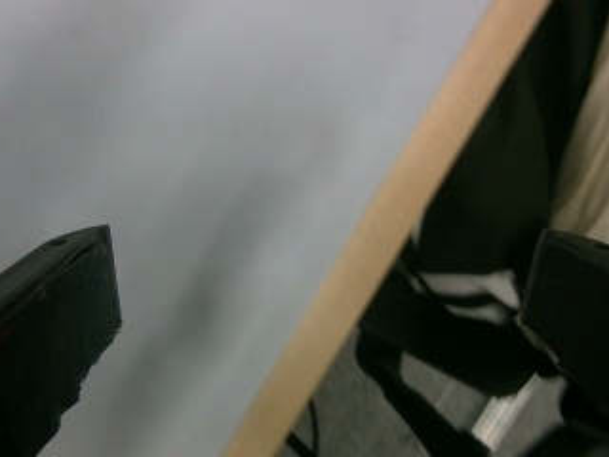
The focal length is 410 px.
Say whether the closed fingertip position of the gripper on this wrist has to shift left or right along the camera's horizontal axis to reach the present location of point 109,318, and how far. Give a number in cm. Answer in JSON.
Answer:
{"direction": "left", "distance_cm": 4.3}

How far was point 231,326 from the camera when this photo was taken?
17.1cm

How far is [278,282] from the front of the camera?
175mm

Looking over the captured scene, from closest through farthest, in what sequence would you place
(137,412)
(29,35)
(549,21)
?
(29,35) → (137,412) → (549,21)

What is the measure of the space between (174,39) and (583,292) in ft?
0.49

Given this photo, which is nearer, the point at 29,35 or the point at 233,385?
the point at 29,35

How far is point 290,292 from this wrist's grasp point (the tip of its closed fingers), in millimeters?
67

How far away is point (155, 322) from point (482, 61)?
19.3 centimetres

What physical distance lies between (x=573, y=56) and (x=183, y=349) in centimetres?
25.6

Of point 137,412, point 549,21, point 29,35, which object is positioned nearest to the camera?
point 29,35

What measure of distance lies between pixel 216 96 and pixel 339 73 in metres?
0.05

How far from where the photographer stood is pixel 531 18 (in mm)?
210

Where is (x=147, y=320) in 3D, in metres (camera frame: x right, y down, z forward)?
(-0.062, 0.037, 0.160)

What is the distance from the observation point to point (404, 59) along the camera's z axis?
181 millimetres

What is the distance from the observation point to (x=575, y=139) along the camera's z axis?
24.2 cm

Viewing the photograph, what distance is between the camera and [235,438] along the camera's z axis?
18.0cm

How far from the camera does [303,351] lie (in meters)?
0.19

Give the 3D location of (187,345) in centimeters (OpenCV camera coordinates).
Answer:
(-4.8, 4.8, 16.6)

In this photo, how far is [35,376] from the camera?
0.203 feet

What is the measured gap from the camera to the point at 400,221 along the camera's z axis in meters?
0.20

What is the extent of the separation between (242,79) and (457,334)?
270 mm

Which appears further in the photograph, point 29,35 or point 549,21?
point 549,21

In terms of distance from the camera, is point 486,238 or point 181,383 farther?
point 486,238

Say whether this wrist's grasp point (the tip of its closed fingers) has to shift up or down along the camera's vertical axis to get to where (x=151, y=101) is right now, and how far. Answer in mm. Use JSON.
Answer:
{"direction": "up", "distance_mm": 55}

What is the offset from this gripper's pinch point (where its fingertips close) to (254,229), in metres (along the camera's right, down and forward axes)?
(-0.024, -0.007, 0.055)

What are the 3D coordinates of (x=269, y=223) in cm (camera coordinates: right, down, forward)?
(-1.5, -0.2, 17.1)

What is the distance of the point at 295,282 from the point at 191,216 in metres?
0.05
